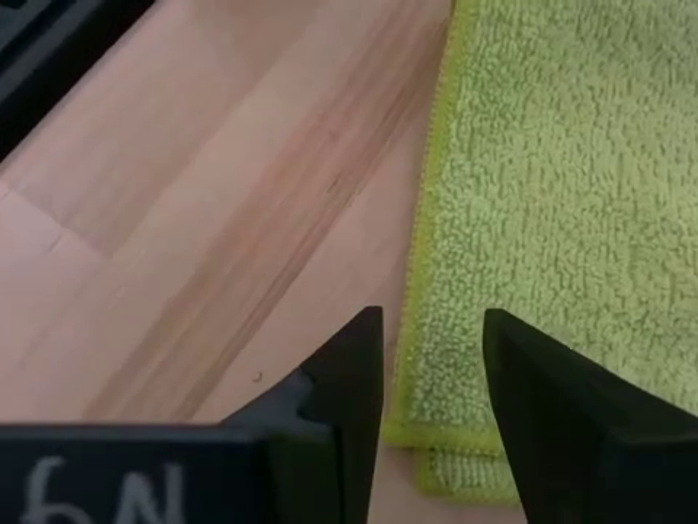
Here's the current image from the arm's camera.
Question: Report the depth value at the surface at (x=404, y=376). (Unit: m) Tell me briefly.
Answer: It's about 0.116m away.

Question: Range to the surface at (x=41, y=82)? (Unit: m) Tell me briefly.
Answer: Close to 0.142m.

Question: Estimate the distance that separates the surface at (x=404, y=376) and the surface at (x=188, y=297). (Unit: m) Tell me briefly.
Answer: Estimated: 0.060m.

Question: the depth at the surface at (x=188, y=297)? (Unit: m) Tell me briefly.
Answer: Estimated at 0.126m.

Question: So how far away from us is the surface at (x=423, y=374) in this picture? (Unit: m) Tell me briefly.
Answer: It's roughly 0.116m from the lens.

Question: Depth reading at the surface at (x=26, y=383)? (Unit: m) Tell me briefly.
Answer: The camera is 0.124m from the surface at (x=26, y=383).

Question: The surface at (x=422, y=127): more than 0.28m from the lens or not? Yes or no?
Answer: no

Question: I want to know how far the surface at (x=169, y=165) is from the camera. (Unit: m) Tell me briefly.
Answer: Somewhere near 0.135m.

